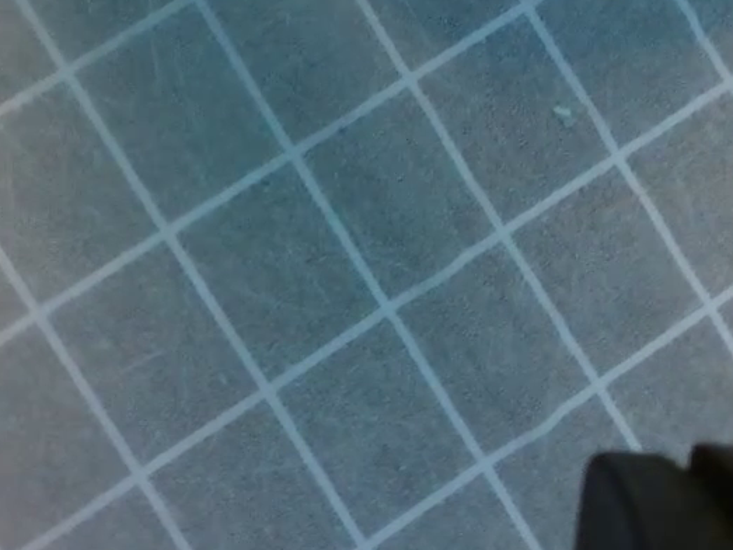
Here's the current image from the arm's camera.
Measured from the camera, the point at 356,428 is 33.6 cm away.
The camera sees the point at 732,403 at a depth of 36.7 cm.
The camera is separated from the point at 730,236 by 36.7 cm.
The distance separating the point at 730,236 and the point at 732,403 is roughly 4.6 cm.
